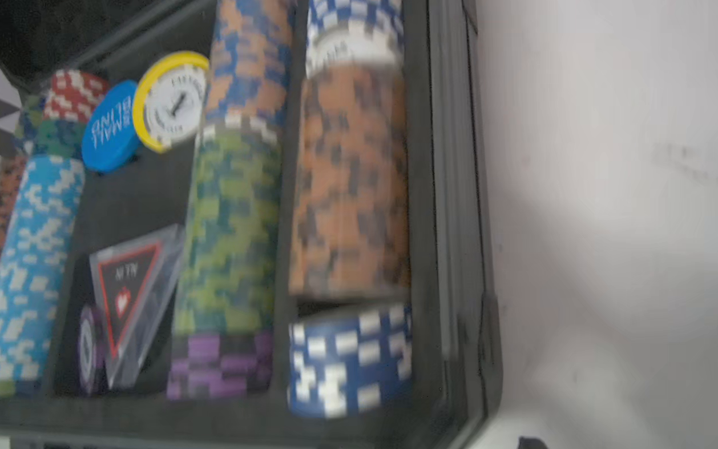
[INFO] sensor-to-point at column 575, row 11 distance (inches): 6.4
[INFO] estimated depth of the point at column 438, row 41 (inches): 4.9
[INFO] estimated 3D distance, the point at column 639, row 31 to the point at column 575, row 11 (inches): 1.1
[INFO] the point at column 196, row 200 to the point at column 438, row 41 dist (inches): 3.9
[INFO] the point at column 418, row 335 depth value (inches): 4.0
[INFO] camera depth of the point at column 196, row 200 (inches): 5.8
